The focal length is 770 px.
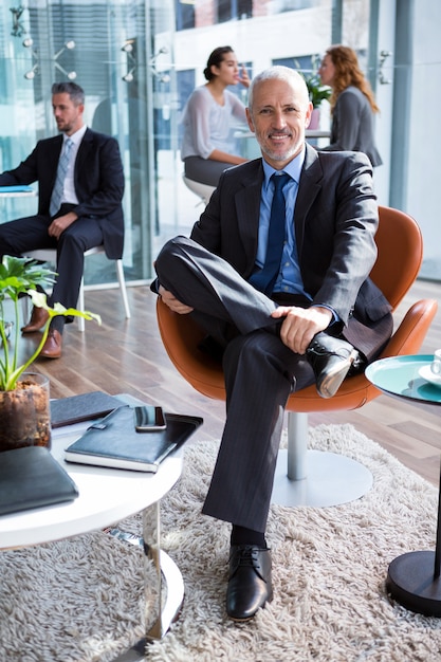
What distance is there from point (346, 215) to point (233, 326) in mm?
451

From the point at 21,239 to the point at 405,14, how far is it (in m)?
3.90

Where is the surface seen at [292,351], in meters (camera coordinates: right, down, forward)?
(0.18, 0.05, 1.95)

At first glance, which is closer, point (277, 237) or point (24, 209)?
point (277, 237)

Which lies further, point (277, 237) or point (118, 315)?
point (118, 315)

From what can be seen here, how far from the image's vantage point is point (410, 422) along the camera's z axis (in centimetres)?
297

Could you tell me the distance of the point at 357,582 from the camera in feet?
5.93

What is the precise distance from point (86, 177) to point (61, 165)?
0.18 m

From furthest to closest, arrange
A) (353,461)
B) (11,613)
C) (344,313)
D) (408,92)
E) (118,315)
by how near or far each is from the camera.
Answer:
1. (408,92)
2. (118,315)
3. (353,461)
4. (344,313)
5. (11,613)

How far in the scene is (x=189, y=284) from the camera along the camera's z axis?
2008 mm

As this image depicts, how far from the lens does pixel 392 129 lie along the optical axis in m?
6.60

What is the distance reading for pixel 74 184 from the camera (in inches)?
179

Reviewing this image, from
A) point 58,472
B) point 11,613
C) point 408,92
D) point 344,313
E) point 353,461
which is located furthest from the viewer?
point 408,92

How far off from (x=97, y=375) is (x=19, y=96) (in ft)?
8.52

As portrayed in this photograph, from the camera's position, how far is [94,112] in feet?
18.2

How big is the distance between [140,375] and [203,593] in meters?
1.92

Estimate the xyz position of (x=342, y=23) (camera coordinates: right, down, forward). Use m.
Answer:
(1.00, -2.52, 6.34)

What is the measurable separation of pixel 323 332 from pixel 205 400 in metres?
1.34

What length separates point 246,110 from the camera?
2.37m

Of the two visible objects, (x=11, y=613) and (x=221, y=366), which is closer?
(x=11, y=613)

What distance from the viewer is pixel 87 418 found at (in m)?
1.68

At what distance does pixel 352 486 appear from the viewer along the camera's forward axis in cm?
232

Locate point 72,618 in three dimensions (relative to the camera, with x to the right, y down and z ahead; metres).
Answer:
(-0.32, 0.63, 1.68)
